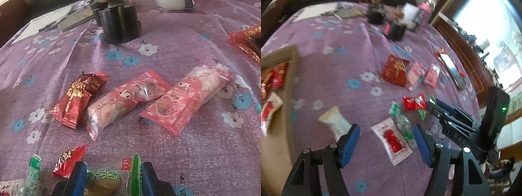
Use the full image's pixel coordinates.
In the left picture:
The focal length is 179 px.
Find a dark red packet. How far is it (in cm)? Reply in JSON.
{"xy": [78, 100], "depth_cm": 17.8}
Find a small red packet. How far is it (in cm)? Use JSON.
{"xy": [69, 161], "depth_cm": 13.6}
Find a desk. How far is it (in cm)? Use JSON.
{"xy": [208, 158], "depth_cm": 12.1}
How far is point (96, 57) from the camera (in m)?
0.245
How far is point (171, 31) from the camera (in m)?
0.241
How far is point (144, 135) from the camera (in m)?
0.152
